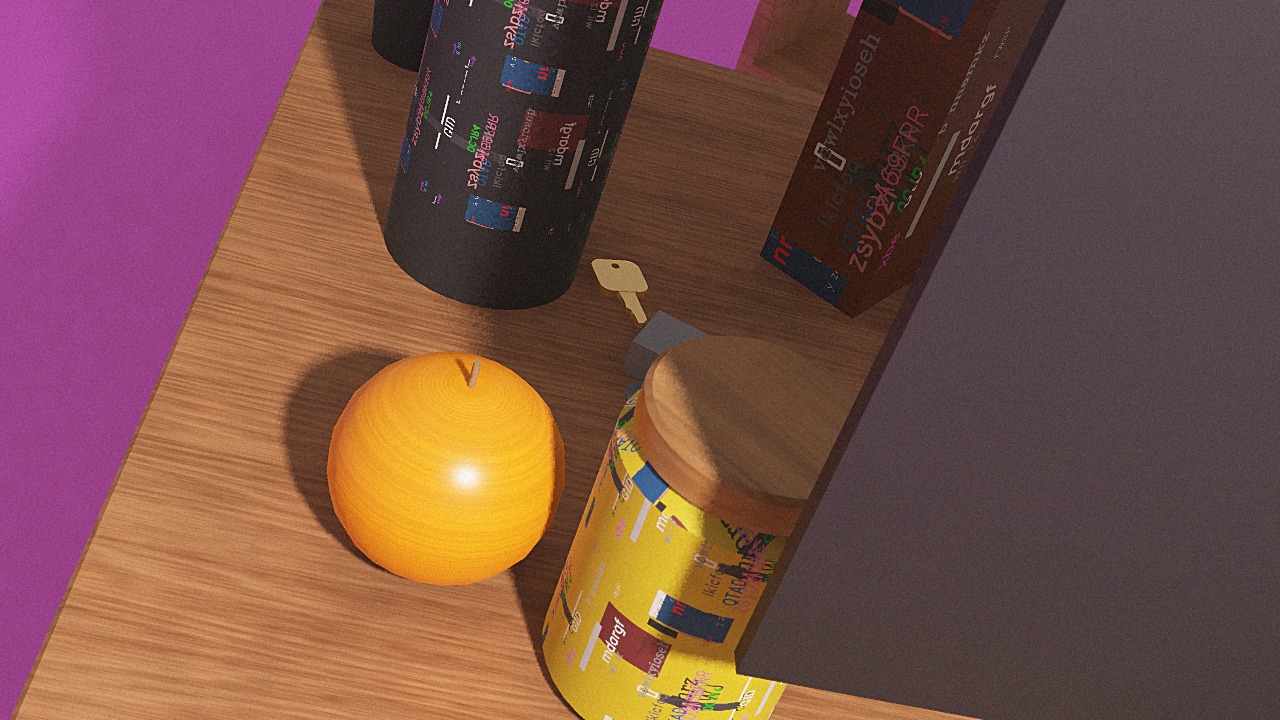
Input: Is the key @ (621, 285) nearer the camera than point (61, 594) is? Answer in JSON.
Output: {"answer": true}
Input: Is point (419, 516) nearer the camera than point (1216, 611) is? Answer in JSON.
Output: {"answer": false}
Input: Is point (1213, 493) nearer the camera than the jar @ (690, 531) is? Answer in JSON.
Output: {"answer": true}
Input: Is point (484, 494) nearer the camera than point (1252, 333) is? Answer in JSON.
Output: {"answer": false}
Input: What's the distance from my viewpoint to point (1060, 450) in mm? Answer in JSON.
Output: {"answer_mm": 368}
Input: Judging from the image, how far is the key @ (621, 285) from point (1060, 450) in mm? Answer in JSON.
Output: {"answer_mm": 352}
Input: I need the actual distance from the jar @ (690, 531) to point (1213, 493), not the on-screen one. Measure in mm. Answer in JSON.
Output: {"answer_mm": 141}
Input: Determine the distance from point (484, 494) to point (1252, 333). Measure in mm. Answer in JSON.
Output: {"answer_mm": 238}
